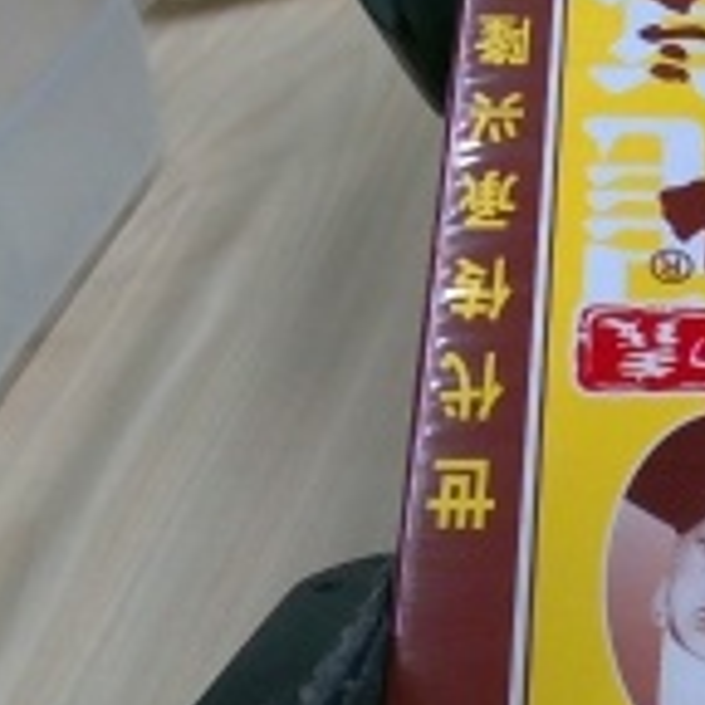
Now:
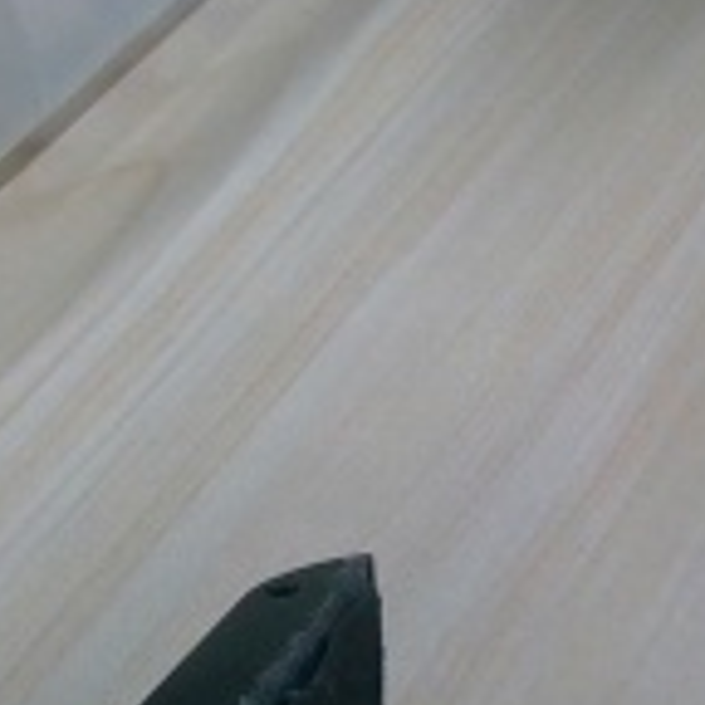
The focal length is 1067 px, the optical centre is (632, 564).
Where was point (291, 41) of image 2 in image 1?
[29, 521]
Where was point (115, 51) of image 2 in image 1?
out of view
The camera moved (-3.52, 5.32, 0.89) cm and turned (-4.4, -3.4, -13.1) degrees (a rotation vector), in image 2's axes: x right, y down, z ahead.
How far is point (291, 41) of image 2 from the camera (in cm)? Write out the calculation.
In image 1: (29, 521)
Lens distortion: small
Without the rotation = (29, 521) rotated by (4.4, 3.4, 13.1) degrees = (137, 316)
Parallax in y = 316 - 41 = 275 px
Pixels from centre = 316 - 564 = -248 px
Depth = (focal length * move down - pixels from centre * move ahead) / parallax = (1067 * 5.32 - (-248) * 0.89) / 275 = (5676.44 - (-220.72)) / 275 = 5897.16 / 275 = 21.4 cm
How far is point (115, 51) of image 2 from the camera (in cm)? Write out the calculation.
In image 1: out of view, so can't triangulate
Depth ~ 19.5 cm
